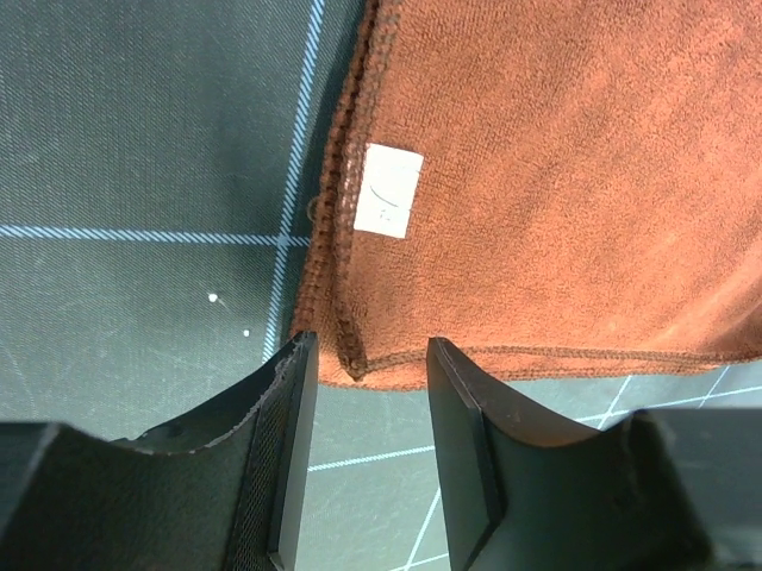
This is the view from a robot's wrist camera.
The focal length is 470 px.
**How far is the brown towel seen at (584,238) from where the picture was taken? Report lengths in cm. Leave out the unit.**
18.7

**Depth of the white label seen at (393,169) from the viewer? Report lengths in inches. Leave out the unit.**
5.5

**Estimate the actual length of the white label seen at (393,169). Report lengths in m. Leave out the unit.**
0.027

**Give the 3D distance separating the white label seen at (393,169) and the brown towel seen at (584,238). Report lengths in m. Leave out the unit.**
0.093

